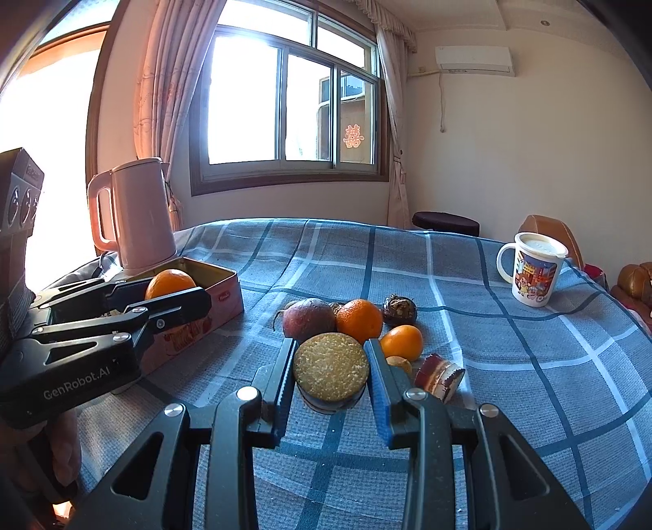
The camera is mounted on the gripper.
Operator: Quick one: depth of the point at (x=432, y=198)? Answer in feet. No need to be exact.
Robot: 8 feet
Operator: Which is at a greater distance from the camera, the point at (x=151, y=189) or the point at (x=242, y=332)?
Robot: the point at (x=151, y=189)
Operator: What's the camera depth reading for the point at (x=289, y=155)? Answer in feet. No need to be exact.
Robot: 5 feet
